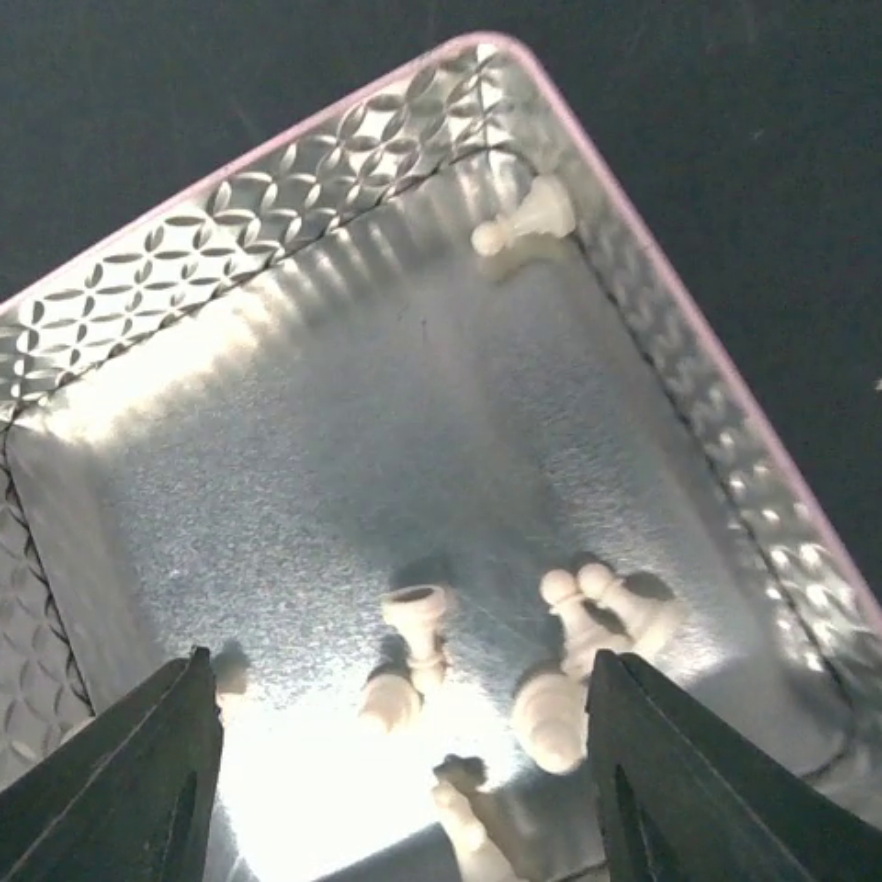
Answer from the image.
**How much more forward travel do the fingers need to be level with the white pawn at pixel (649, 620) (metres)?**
roughly 0.052 meters

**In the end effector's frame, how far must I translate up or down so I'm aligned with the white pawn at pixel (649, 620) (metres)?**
down 0.030 meters

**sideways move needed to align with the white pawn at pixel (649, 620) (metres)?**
right 0.054 meters

